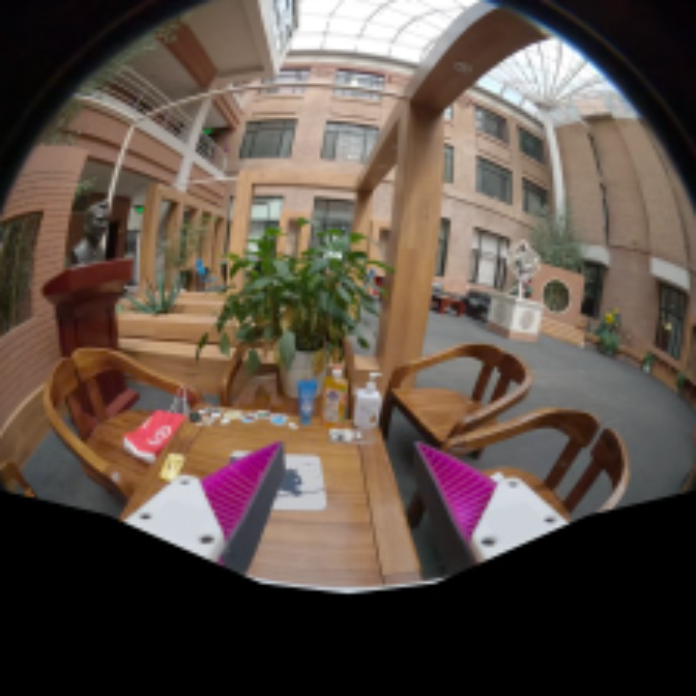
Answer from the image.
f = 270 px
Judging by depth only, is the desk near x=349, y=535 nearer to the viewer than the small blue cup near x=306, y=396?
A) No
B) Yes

B

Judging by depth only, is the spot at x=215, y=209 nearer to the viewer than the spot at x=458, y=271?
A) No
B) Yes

B

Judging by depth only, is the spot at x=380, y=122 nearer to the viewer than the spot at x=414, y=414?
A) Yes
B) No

B

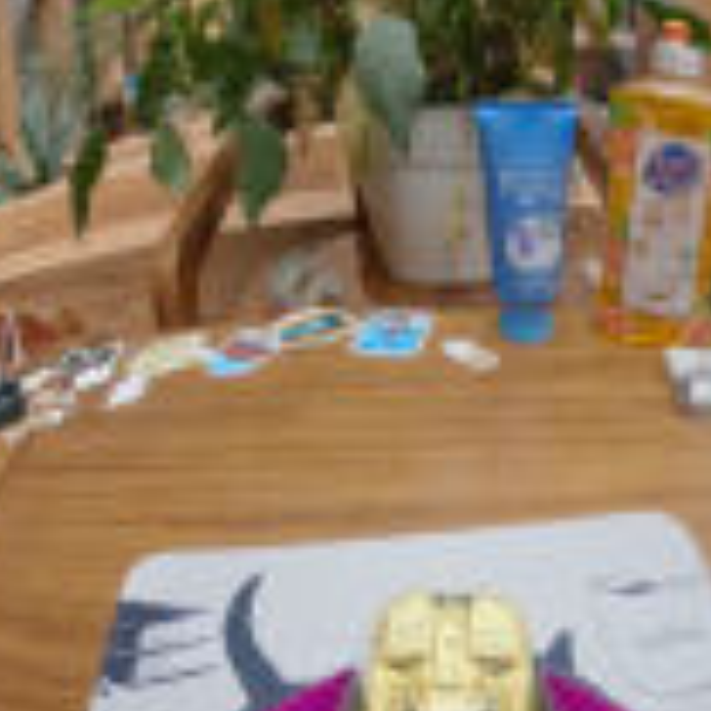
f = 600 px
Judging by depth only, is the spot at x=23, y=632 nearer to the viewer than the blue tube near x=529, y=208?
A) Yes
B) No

A

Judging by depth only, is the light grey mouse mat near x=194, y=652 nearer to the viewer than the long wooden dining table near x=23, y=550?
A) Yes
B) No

A

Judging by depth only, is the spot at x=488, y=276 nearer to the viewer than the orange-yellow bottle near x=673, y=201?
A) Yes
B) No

B

